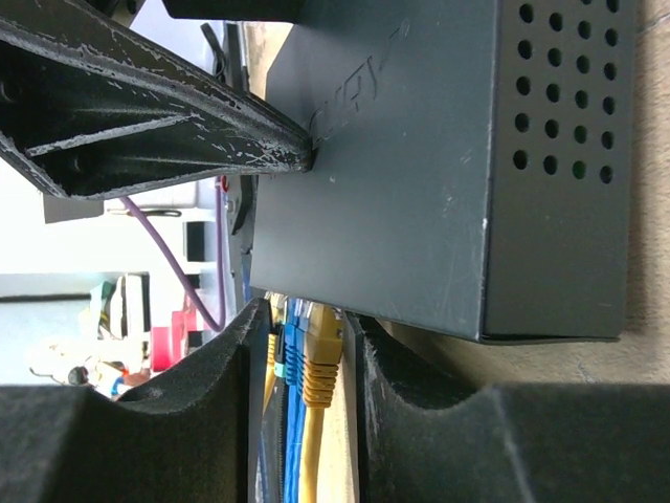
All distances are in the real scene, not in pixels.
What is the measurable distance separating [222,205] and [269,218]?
0.366 m

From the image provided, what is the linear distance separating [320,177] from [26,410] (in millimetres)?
99

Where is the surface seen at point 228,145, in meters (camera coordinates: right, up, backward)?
(-0.031, 0.030, -0.129)

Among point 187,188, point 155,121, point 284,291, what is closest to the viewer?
point 155,121

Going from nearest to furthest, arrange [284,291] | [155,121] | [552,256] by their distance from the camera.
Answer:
[552,256], [155,121], [284,291]

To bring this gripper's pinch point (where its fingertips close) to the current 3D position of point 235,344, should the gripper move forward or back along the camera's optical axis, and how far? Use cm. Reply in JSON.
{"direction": "back", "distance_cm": 4.9}

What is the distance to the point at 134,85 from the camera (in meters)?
0.110

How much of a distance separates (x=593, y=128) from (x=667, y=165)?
1.3 centimetres

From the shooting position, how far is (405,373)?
0.085 metres

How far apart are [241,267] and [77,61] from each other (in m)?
0.302

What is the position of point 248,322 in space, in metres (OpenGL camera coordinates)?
(-0.022, -0.018, -0.114)

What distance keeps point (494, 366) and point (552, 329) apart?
1.72 inches

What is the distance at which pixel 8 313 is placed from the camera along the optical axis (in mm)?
2458

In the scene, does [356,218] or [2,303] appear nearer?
[356,218]

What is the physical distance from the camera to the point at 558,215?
0.065 metres

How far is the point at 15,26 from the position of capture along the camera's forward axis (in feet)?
0.292

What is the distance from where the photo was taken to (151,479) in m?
0.044

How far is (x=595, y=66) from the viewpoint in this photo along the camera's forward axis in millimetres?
68

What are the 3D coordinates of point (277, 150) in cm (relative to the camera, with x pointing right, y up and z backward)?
(-1.6, 2.8, -12.7)

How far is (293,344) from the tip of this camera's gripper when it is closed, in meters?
0.015

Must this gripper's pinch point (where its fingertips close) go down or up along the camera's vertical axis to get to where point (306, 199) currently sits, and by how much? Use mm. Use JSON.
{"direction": "up", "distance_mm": 43}

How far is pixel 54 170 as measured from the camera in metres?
0.133

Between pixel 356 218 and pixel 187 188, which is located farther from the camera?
pixel 187 188

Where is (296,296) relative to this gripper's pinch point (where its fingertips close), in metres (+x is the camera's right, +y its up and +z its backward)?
(0.000, 0.015, 0.015)

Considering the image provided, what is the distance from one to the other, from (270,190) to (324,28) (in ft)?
0.199

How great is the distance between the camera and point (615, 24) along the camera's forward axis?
0.070 metres
